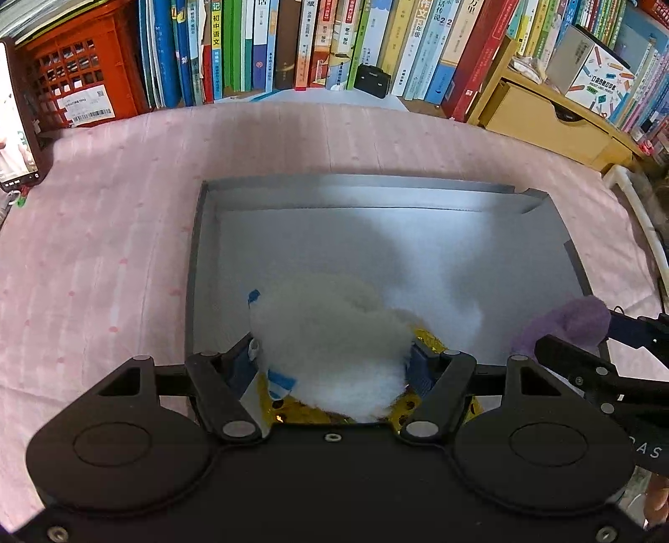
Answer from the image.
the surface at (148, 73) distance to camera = 22.8 cm
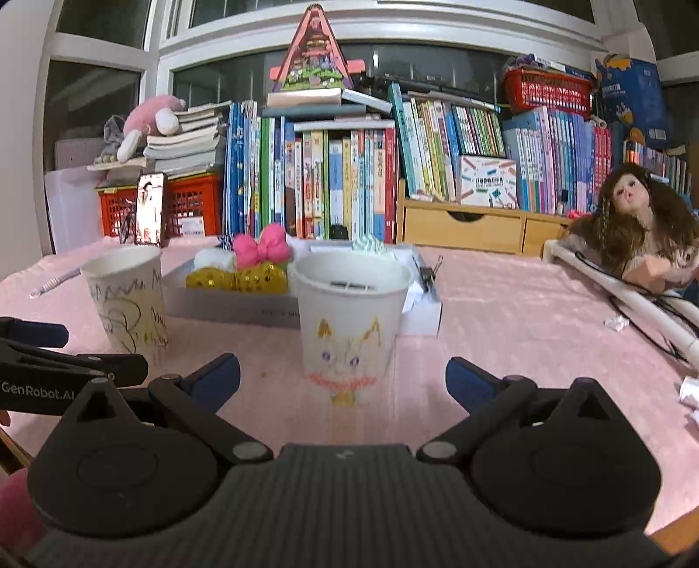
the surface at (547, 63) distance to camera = 49.3 cm
